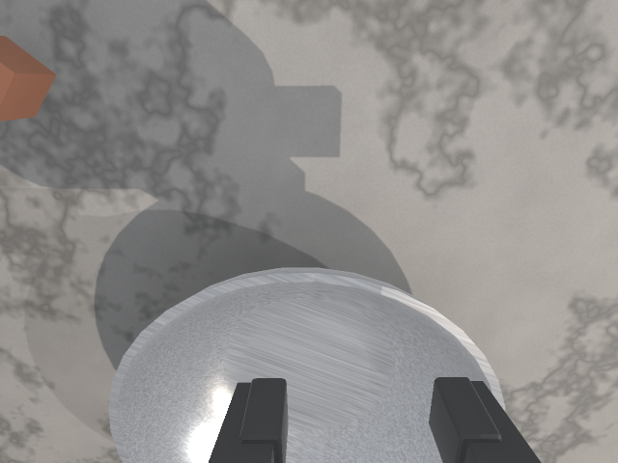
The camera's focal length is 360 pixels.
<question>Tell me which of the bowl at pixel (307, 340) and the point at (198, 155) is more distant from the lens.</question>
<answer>the bowl at pixel (307, 340)</answer>
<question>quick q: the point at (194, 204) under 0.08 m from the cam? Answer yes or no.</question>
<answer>no</answer>
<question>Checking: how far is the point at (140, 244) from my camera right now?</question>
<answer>15.1 cm</answer>
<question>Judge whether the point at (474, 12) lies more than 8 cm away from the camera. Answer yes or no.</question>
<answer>yes</answer>
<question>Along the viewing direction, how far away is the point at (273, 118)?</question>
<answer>13.0 cm</answer>
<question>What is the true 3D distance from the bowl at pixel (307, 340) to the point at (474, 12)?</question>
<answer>13.9 cm</answer>
